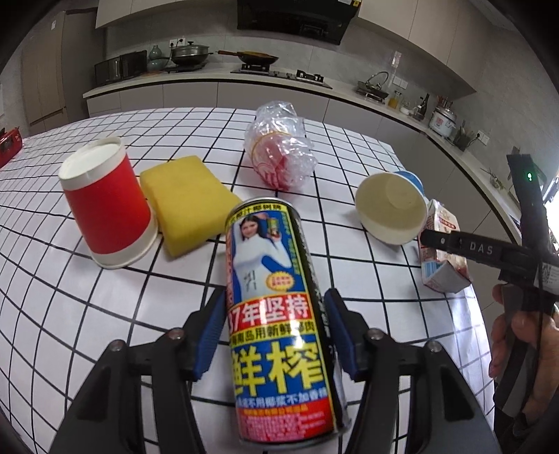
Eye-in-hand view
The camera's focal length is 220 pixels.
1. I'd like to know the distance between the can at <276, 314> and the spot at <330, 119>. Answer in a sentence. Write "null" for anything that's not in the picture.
The distance from the can at <276, 314> to the spot at <330, 119> is 1.552 m.
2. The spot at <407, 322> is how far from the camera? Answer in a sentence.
The depth of the spot at <407, 322> is 0.138 m.
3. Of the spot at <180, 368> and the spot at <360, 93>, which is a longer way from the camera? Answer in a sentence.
As for the spot at <180, 368> and the spot at <360, 93>, the farther away is the spot at <360, 93>.
